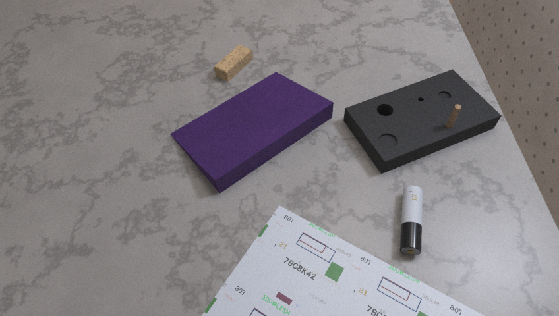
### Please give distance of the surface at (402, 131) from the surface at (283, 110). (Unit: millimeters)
roughly 133 mm

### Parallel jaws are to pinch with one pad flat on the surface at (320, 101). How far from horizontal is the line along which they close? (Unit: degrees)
roughly 77°

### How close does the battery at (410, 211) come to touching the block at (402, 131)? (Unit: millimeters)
roughly 29 mm

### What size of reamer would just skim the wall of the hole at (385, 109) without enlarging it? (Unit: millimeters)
roughly 18 mm

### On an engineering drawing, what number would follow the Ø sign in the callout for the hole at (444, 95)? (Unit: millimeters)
roughly 14 mm

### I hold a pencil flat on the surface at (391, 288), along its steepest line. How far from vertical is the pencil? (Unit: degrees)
roughly 90°

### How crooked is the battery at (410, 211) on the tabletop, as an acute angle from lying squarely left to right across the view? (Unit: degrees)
roughly 77°

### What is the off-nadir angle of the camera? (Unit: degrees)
roughly 36°

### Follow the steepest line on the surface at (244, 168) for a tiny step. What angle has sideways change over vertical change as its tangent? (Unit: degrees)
roughly 0°

